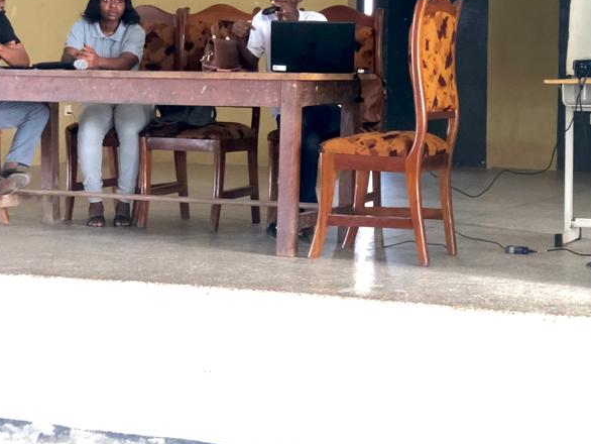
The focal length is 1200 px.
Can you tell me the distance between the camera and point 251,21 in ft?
16.3

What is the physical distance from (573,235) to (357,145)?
1152 millimetres

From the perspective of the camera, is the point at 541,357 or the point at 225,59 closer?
the point at 541,357

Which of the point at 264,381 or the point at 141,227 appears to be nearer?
the point at 264,381

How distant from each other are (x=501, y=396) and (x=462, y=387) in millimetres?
110

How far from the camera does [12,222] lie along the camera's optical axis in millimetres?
5029

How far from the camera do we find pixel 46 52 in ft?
26.7

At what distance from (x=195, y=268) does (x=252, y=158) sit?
1.50 meters

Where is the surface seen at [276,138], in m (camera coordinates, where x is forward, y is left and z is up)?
(4.92, 0.08, 0.34)

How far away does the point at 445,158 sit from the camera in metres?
4.28

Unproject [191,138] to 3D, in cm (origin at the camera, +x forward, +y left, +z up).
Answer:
(495, 43, 34)

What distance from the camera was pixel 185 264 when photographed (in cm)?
398

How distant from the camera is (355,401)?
135 inches

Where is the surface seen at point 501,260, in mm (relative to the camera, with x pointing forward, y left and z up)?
(4189, -721, -136)

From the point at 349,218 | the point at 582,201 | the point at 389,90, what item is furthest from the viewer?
the point at 389,90

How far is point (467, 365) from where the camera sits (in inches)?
129

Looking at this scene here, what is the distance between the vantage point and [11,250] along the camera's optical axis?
4.25m

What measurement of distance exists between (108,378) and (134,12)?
79.7 inches

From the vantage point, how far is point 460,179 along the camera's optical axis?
7.99m

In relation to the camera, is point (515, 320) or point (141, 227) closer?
point (515, 320)

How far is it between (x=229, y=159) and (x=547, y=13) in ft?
9.07

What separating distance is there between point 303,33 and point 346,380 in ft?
4.77

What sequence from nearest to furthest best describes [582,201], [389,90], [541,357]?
[541,357] → [582,201] → [389,90]
